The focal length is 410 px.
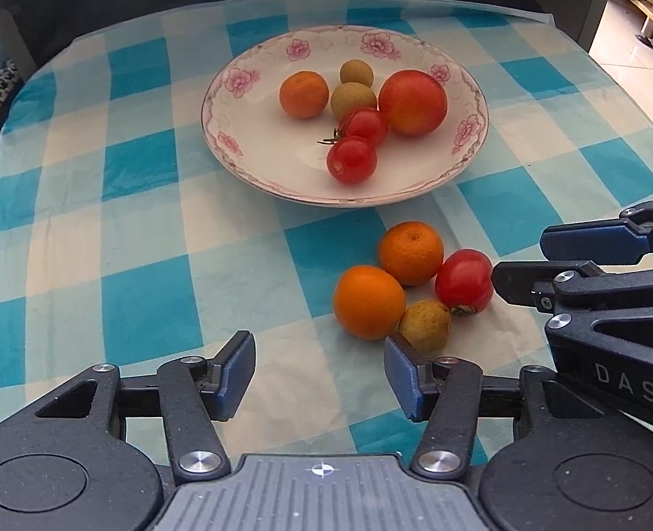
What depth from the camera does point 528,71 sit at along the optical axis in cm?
30.2

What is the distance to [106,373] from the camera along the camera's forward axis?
0.092 m

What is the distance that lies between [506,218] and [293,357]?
152mm

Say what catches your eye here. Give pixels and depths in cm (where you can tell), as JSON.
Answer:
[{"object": "floral plate", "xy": [268, 174]}, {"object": "large red fruit", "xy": [413, 102], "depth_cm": 23.1}, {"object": "red tomato", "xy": [463, 280], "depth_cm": 18.8}, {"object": "small brown fruit", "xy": [426, 326], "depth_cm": 18.0}]

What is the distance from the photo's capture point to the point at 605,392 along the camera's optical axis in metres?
0.079

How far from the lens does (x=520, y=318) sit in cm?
20.1

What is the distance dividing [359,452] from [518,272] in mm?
105

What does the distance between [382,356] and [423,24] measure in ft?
1.035

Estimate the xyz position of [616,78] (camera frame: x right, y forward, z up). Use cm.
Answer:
(75.9, 77.0, 47.5)

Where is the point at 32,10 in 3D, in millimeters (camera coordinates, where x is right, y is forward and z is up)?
(-263, 234, 224)

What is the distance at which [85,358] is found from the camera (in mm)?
190

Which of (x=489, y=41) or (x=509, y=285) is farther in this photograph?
(x=489, y=41)

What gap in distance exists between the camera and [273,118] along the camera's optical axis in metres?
0.268

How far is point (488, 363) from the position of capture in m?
0.190

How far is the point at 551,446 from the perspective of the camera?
0.061 m

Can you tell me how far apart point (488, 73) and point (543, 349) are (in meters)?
0.239

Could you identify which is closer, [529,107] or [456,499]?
[456,499]

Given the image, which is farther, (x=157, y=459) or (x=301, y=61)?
(x=301, y=61)
